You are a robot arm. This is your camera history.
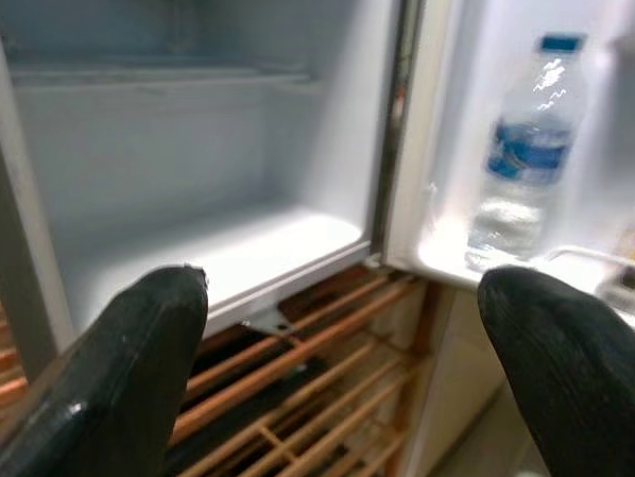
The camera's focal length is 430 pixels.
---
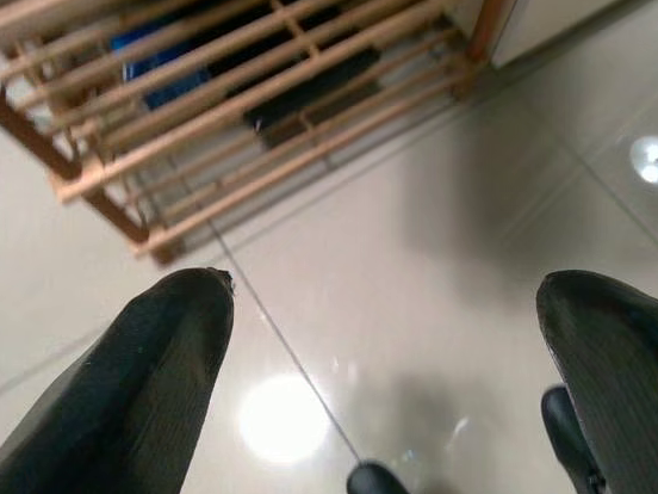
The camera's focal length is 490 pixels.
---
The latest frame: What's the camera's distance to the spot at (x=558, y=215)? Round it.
0.78 m.
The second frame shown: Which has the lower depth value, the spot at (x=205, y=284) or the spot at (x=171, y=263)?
The spot at (x=205, y=284).
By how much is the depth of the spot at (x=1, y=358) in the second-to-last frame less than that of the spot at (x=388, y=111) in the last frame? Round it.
0.41 m.
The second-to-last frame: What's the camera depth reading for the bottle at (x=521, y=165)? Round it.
0.36 m.
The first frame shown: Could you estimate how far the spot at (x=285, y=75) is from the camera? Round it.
0.49 m.
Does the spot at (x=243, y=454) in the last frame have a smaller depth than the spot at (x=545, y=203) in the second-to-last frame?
No.
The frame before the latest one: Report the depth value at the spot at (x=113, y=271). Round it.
0.43 m.
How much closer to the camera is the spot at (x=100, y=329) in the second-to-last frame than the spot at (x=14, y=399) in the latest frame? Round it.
0.61 m.
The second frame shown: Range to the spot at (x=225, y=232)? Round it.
0.74 m.
